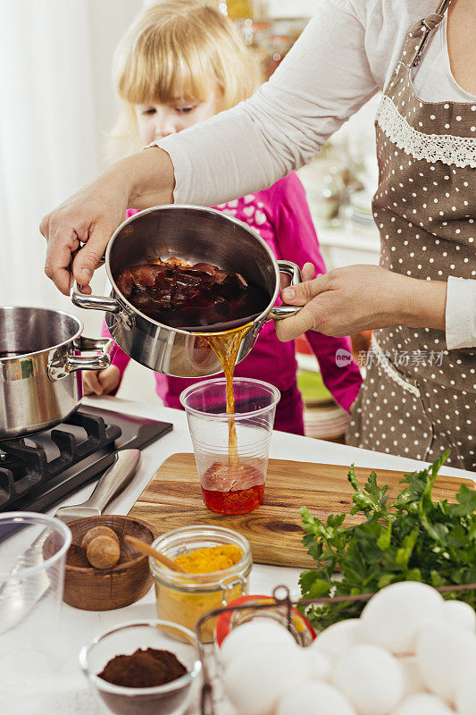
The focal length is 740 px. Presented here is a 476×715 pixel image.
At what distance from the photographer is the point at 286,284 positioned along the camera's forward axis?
52.4 inches

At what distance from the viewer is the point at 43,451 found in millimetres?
1099

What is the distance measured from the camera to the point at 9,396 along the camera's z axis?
1026mm

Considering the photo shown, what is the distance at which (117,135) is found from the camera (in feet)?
6.72

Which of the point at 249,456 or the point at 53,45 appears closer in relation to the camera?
the point at 249,456

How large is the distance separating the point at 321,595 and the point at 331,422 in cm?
167

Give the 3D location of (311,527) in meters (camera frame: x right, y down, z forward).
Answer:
(0.08, 0.19, 0.83)

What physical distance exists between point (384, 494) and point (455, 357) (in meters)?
0.39

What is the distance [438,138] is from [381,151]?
0.51 ft

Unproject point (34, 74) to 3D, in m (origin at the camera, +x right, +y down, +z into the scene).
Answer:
(-0.69, -0.96, 2.53)

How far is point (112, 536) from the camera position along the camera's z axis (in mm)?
867

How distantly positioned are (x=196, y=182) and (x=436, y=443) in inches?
25.3

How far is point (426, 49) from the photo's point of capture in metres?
1.22

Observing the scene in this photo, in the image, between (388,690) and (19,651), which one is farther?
(19,651)

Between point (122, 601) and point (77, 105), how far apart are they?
88.4 inches

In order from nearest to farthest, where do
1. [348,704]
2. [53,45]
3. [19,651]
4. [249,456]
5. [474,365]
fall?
[348,704]
[19,651]
[249,456]
[474,365]
[53,45]

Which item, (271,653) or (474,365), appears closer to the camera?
(271,653)

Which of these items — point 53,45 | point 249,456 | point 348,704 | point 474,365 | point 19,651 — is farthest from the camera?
point 53,45

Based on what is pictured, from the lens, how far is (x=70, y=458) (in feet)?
3.76

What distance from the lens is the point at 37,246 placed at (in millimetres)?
2605

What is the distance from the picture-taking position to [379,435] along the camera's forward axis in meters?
1.50

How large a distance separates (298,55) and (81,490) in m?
0.87

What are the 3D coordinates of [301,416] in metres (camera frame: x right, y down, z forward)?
(0.16, 0.15, 1.86)
